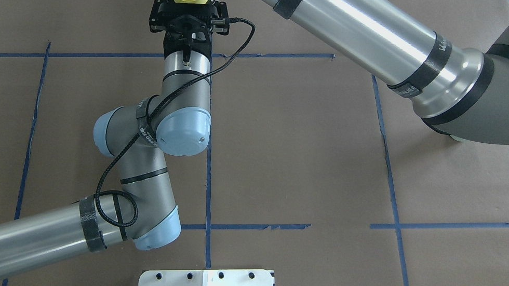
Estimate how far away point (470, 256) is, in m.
0.738
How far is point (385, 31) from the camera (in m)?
0.385
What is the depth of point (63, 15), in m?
0.933
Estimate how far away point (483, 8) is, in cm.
95.0
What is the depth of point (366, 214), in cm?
76.7
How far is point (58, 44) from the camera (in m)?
0.900
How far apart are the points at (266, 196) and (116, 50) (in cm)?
49.9
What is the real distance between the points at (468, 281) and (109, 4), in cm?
101.7
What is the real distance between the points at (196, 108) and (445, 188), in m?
0.621
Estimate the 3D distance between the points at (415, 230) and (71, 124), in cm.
78.3
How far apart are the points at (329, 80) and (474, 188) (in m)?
0.385
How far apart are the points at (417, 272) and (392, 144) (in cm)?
26.3
